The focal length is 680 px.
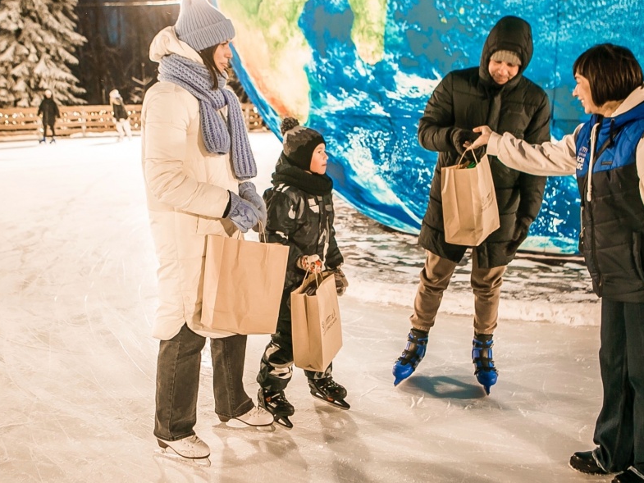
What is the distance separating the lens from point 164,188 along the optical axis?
2.27m

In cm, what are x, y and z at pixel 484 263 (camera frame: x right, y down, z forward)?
(73, 10, 305)

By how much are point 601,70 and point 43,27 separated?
2548 centimetres

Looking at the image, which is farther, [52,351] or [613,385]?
[52,351]

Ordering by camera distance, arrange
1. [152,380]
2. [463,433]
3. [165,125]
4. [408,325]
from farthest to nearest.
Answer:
[408,325], [152,380], [463,433], [165,125]

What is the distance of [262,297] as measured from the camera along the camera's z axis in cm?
231

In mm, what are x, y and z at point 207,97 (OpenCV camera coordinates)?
(-403, -511, 2376)

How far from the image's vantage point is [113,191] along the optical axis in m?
8.92

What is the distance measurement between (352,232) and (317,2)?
256cm

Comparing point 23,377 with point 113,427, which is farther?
point 23,377

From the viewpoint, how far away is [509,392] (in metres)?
3.18

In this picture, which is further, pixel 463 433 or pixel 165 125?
pixel 463 433

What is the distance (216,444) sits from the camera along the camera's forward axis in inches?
108

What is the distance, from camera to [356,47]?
403 cm

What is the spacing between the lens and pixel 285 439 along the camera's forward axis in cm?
277

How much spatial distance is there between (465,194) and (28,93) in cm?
2407

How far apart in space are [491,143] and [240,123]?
100cm

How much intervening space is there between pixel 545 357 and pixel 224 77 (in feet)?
7.24

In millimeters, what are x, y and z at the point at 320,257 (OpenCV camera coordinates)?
(-7, 64, 2831)

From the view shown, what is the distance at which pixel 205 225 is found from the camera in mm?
2426

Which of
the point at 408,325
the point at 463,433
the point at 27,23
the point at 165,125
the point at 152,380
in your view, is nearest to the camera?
the point at 165,125

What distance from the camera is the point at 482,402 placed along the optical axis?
3084 millimetres

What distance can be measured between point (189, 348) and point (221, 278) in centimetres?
41
